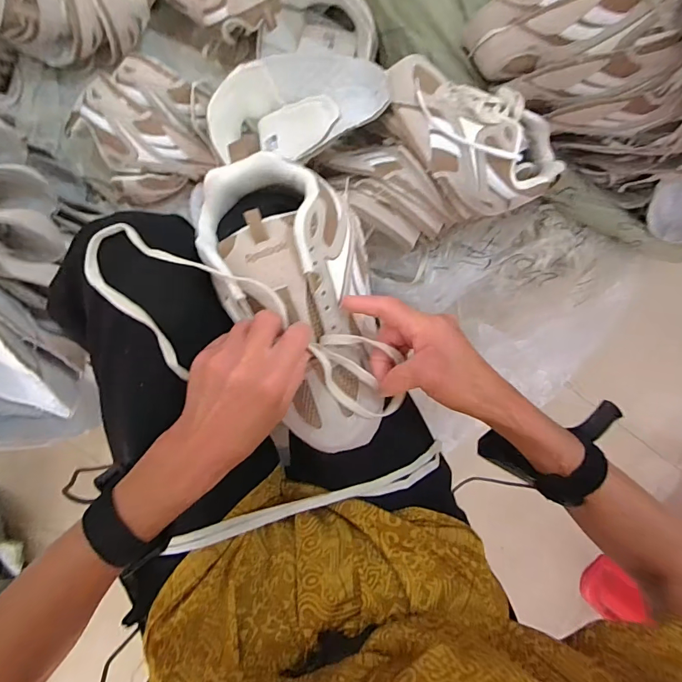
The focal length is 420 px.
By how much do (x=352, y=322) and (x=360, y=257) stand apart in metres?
0.06

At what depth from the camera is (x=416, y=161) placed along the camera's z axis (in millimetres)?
522

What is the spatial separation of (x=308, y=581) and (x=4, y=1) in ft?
2.40

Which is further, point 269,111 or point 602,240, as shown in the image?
point 602,240

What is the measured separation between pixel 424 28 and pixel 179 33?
0.39 m

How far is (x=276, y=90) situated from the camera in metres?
0.59

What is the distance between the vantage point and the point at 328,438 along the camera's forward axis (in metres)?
0.35

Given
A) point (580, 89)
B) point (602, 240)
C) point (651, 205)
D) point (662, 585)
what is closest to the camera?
point (662, 585)

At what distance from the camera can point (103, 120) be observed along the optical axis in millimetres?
557

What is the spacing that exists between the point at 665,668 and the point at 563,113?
0.57 m

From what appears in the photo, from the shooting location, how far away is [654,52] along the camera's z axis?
0.46 m

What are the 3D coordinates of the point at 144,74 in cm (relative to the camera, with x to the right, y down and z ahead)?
(-26.6, -36.0, 56.4)

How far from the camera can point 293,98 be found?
1.951 ft

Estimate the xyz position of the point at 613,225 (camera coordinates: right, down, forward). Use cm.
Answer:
(40.2, -17.0, 61.7)

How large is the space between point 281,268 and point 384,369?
0.369 feet

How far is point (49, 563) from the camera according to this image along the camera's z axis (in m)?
0.26

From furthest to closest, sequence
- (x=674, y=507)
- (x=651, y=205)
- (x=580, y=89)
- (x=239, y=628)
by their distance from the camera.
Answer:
(x=674, y=507), (x=651, y=205), (x=580, y=89), (x=239, y=628)

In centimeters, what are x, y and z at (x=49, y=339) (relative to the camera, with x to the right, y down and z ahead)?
(-33.7, -0.2, 48.4)

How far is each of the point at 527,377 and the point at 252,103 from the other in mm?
566

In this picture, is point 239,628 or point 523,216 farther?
point 523,216

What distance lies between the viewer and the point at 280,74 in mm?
568

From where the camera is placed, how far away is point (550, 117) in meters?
0.55

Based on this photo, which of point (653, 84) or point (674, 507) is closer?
point (653, 84)
